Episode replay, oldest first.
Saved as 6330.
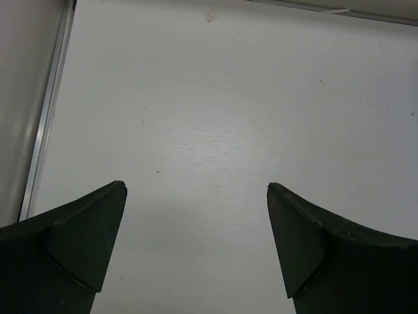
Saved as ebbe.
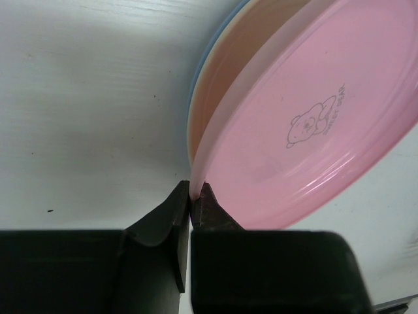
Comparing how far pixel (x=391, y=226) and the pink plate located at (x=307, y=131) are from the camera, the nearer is the pink plate located at (x=307, y=131).
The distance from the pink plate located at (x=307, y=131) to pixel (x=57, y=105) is 6.8 in.
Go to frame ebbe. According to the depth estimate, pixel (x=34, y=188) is 7.5 in from the camera.
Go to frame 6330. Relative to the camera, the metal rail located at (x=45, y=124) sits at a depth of 17.9 in.
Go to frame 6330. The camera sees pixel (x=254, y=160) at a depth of 18.6 in.
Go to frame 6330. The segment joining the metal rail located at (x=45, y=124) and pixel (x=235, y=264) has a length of 16.3 in.
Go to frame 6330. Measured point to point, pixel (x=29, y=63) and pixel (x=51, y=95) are 2.6 in apart.
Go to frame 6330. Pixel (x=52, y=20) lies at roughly 19.3 in from the camera.
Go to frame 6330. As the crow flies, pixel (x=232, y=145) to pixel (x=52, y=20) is 16.6 in.
